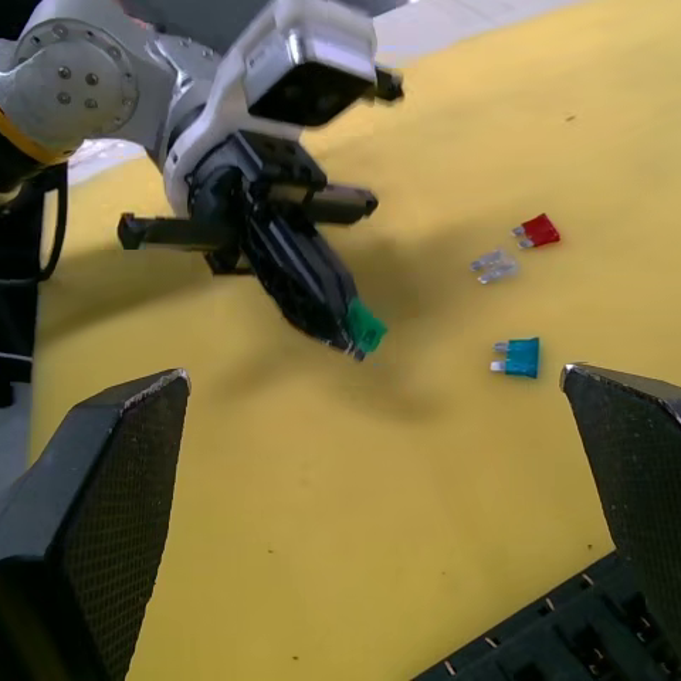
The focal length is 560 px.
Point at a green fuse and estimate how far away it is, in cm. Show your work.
Pixel: (366, 329)
Edges: (346, 312), (378, 344)
Size in pixels = √((378 − 346)² + (344 − 312)²) = 45 px
Actual size ≈ 1.8 cm
Depth = focal length × actual size ÷ size in pixels = 560 × 1.8 ÷ 45 = 22.4 cm
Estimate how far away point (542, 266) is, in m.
0.281
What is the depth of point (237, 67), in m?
0.219
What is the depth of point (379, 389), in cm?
24.8
